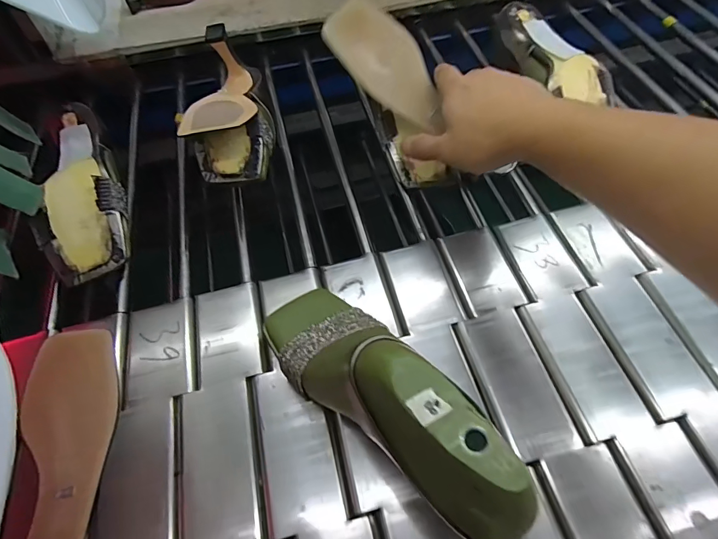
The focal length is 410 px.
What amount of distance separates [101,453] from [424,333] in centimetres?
28.6

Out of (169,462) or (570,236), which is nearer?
(169,462)

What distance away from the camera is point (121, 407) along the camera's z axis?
0.351 meters

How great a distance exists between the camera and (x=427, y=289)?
1.332 ft

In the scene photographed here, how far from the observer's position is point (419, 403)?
0.216 m

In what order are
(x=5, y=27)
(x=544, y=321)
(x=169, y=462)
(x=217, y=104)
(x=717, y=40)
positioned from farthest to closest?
(x=717, y=40), (x=5, y=27), (x=217, y=104), (x=544, y=321), (x=169, y=462)

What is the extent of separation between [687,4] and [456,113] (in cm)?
63.1

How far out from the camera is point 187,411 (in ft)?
1.149

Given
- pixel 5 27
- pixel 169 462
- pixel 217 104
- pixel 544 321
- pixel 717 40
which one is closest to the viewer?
pixel 169 462

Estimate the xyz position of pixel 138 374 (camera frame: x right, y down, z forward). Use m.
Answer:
(-0.198, 0.094, 0.368)

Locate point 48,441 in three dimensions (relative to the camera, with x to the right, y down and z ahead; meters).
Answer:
(-0.256, 0.142, 0.339)

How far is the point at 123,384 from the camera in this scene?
36.3 centimetres

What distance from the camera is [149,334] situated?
0.387 meters

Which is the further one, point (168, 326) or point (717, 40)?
point (717, 40)

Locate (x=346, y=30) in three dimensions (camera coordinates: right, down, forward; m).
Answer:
(-0.012, -0.241, 0.415)

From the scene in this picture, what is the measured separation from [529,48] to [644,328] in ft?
1.245

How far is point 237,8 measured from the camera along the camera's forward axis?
0.626 metres

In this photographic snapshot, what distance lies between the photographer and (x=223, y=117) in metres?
0.417

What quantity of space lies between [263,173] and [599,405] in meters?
0.375

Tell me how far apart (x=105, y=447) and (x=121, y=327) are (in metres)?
0.109

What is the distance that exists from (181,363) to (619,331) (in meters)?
0.399

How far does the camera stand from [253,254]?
761 millimetres

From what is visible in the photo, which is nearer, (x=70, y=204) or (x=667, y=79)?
(x=70, y=204)
